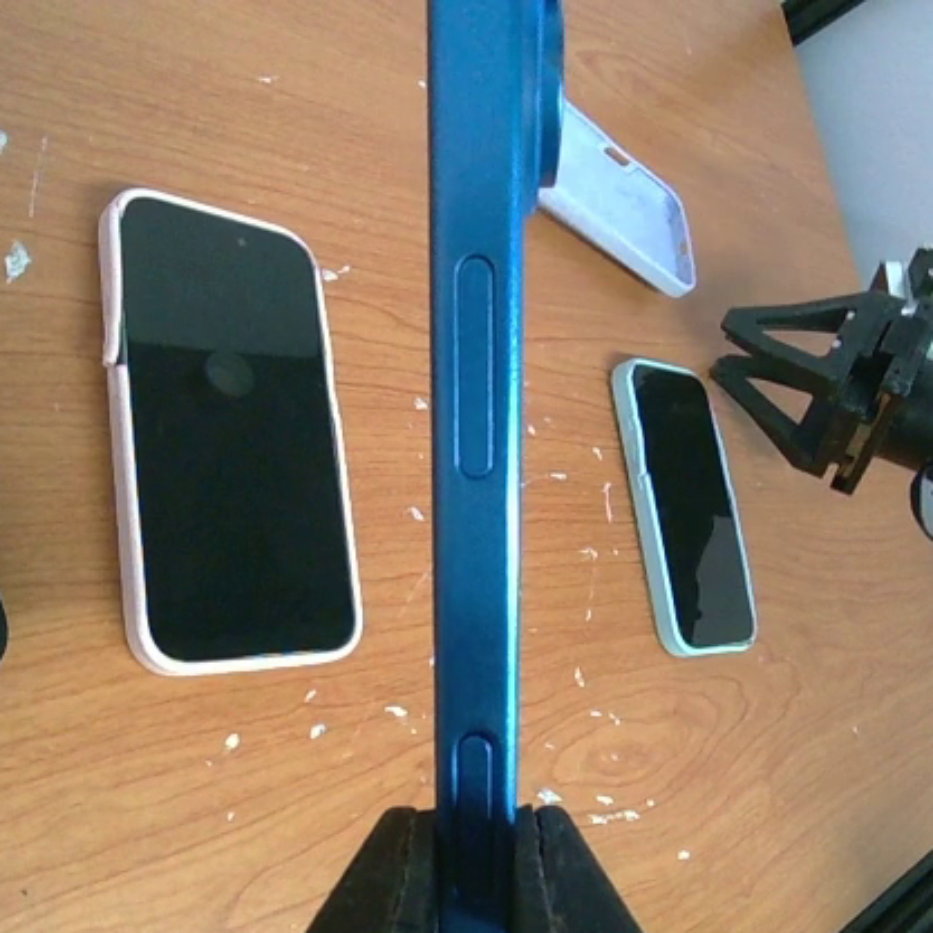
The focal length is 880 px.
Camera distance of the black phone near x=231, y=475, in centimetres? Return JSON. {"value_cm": 26.8}
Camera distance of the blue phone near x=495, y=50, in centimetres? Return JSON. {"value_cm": 6.7}
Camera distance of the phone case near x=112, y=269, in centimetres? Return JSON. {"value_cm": 25.7}
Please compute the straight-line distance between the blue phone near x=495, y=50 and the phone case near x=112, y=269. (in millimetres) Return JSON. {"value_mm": 221}
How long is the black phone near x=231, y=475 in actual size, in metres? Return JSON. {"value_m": 0.151}
